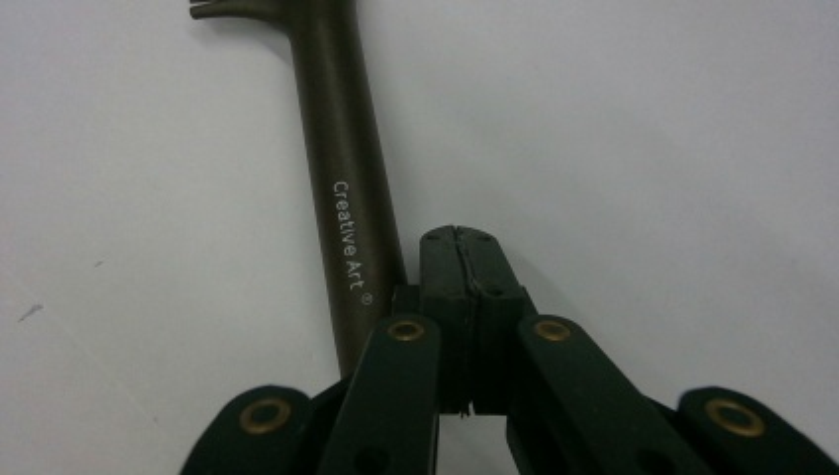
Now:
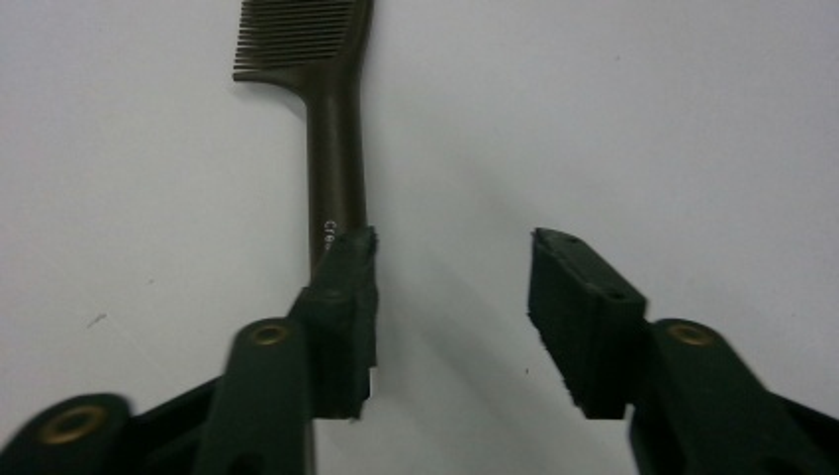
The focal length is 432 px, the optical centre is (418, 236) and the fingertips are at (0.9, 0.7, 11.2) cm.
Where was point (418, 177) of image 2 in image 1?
[438, 131]
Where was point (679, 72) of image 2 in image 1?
out of view
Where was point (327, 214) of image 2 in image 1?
[335, 173]
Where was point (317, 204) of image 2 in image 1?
[320, 163]
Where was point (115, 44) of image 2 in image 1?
out of view
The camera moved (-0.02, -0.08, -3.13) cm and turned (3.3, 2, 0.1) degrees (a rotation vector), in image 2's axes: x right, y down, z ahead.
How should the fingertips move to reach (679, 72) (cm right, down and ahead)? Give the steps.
In image 1: out of view, so can't triangulate
Estimated depth ≈ 18.1 cm
Right of the camera ≈ 11.1 cm
Down from the camera ≈ -7.0 cm
Offset = (right, down, depth) - fingertips = (11.1, -7.0, 18.1) - (0.9, 0.7, 11.2) = (10.2, -7.7, 6.9) cm
If I closed now, would that point be between the fingertips? no
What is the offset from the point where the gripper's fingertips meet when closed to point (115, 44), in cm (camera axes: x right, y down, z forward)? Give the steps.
In image 1: out of view, so can't triangulate
Estimated depth ≈ 15.9 cm
Right of the camera ≈ -11.3 cm
Down from the camera ≈ -7.2 cm
Offset = (right, down, depth) - fingertips = (-11.3, -7.2, 15.9) - (0.9, 0.7, 11.2) = (-12.2, -7.9, 4.7) cm
If I closed now, would that point be between the fingertips? no
